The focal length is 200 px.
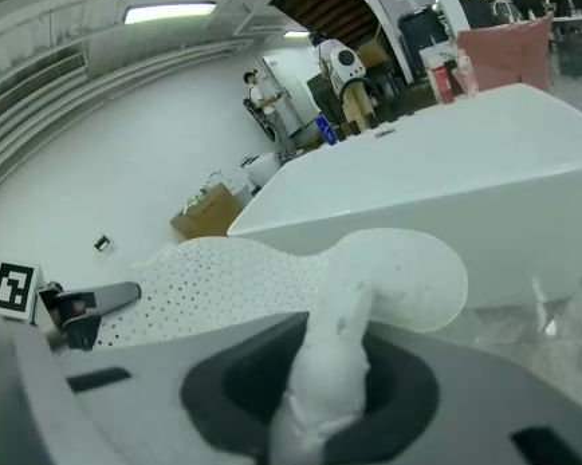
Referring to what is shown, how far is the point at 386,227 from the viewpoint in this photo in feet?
1.591

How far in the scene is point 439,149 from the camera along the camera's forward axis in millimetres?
464

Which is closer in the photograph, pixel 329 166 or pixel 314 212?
pixel 314 212

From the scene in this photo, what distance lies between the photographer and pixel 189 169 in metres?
2.757

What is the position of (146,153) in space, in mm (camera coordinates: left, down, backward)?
(1960, -1011, -2344)

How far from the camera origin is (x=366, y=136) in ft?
2.946

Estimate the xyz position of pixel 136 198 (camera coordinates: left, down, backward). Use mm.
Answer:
(1972, -386, -2265)

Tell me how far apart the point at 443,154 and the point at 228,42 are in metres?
4.100

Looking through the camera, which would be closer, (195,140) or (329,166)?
(329,166)

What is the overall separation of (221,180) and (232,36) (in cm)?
271.0

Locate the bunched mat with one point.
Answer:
(327, 371)

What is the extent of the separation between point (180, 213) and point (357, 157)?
214.0 centimetres

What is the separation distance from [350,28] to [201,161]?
3.840m

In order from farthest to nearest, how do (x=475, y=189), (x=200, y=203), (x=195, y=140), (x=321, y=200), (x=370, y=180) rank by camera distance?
(x=195, y=140), (x=200, y=203), (x=321, y=200), (x=370, y=180), (x=475, y=189)

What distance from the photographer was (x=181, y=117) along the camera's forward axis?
264.9 centimetres

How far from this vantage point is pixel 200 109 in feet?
9.328

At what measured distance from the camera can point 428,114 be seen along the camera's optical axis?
0.676m

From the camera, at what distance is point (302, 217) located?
64.2cm
